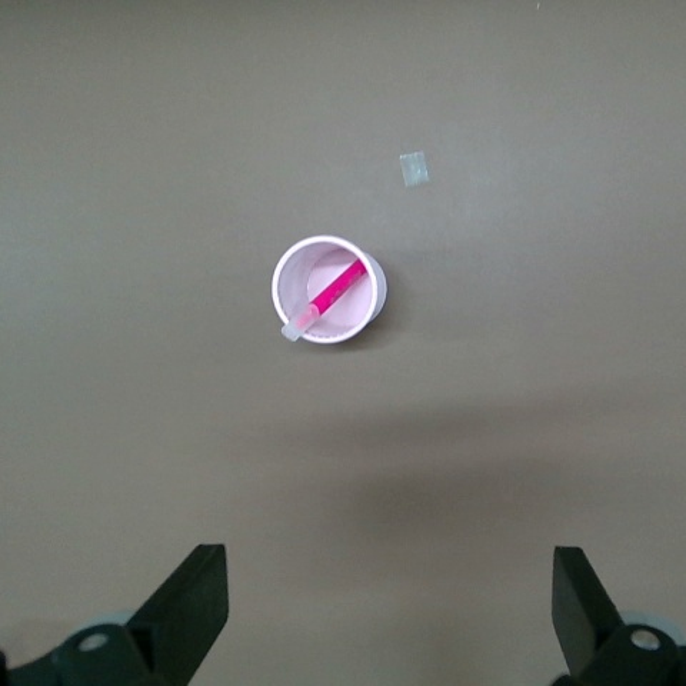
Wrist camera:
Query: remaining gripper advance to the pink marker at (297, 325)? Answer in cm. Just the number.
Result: 31.7
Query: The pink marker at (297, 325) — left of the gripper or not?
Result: yes
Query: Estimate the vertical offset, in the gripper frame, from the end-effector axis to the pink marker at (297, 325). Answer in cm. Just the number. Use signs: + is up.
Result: 5.5
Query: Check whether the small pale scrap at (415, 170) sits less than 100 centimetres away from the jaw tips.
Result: yes
